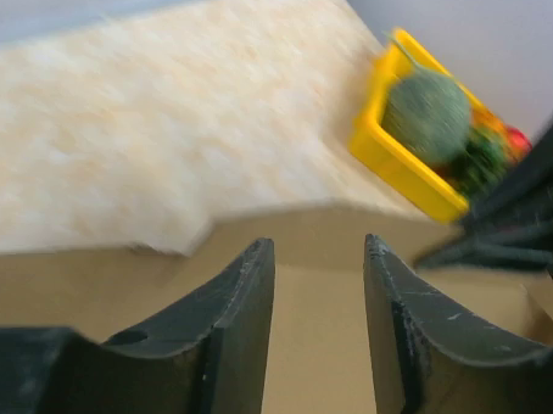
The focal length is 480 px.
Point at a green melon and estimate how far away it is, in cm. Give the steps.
Position in the image: (428, 107)
Opposite edges: (396, 139), (441, 74)
Size in the image = sqrt((441 - 396)^2 + (139 - 74)^2) = 79 px
Physical size: about 9.7 cm
Distance from the camera = focal length * physical size / size in the image = 480 * 9.7 / 79 = 58.9 cm
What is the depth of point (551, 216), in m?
0.236
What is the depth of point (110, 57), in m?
0.443
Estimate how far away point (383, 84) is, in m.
0.603
